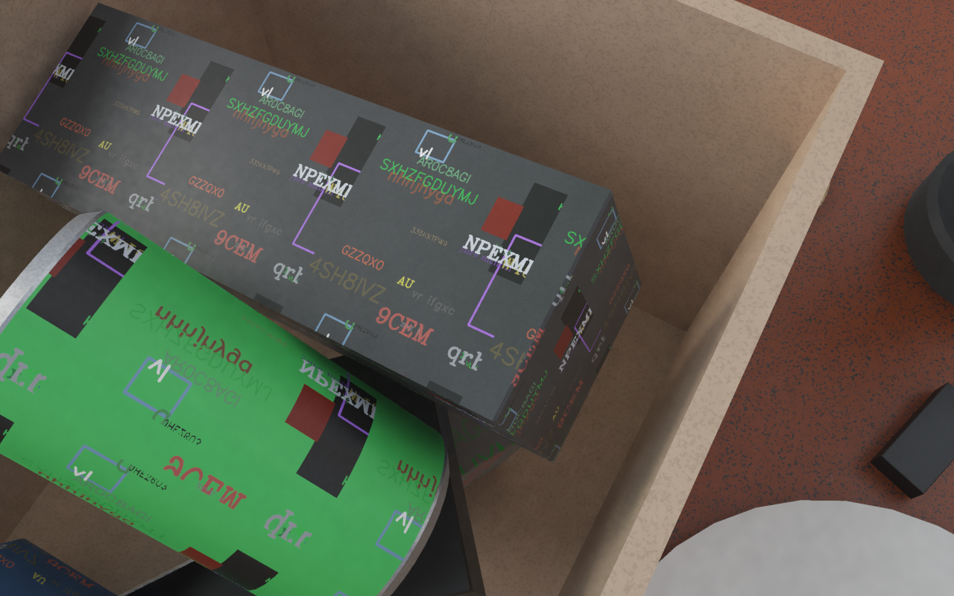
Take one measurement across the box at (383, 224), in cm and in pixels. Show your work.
True span: about 20.8 cm
Opposite edges: (62, 59), (613, 342)
Apparent span = sqrt((613 - 62)^2 + (342 - 59)^2) = 619 px
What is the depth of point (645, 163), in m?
0.351
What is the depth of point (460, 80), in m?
0.368
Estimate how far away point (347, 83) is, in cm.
41.9
